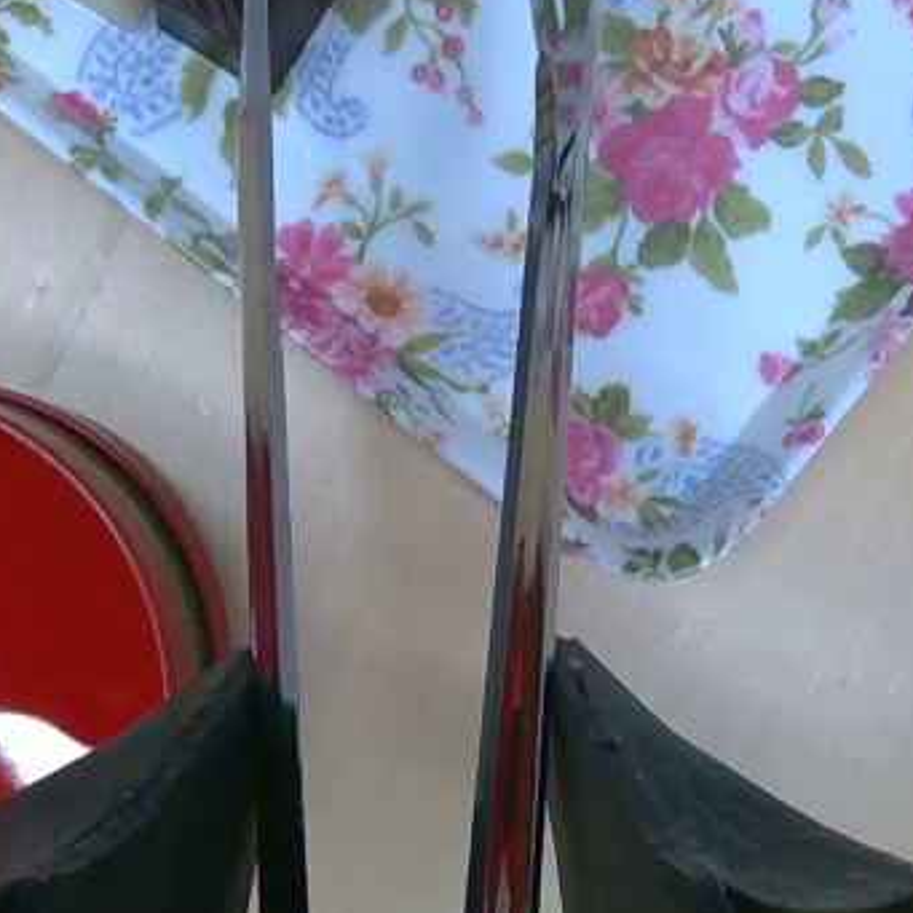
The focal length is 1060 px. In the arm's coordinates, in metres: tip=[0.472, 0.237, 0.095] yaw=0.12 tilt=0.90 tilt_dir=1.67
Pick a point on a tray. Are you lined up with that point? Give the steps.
Tray: pixel (828, 108)
Where the gripper would land if lowered vertically: (413, 636)
Offset right in the picture ~ 0.082 m
Offset up in the picture ~ 0.101 m
Picture right, in the arm's axes = (cos(yaw), sin(yaw)) = (cos(0.12), sin(0.12)) = (0.993, 0.120)
Picture up, in the arm's axes = (-sin(yaw), cos(yaw)) = (-0.120, 0.993)
Move = offset right * picture right + offset up * picture up = 0.082 * (0.993, 0.120) + 0.101 * (-0.120, 0.993) = (0.069, 0.110) m
Goal = tip + move = (0.472, 0.237) + (0.069, 0.110) = (0.541, 0.347) m
Distance to move = sqrt(0.069**2 + 0.110**2) = 0.130 m
Lined up (within 0.02 m)? 0.130 >= 0.02, so no
